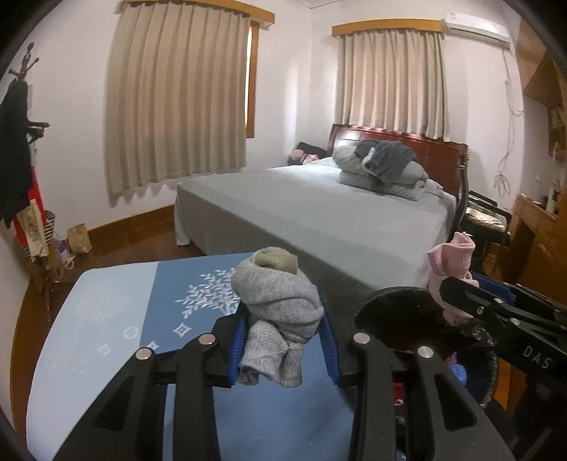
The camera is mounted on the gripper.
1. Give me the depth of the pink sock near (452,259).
12.0 cm
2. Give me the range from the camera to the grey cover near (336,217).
94.0 cm
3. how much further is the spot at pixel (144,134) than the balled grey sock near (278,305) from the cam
138.9 cm
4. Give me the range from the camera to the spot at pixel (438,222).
101.6 cm
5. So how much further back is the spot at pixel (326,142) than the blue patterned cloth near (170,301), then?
236.9 cm
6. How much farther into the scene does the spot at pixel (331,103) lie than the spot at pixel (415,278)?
191.5 cm
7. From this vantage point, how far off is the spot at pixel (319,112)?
267.8 cm
